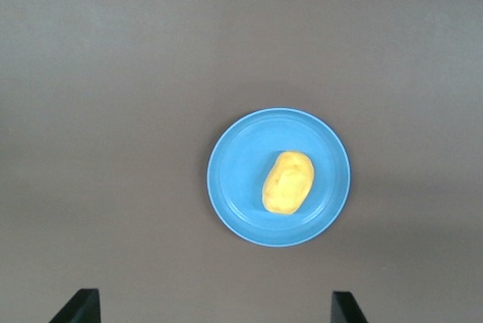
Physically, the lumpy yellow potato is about 88 mm in length.
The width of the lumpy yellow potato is 58 mm.
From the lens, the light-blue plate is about 559 mm away.
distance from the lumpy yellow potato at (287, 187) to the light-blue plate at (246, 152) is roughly 81 mm
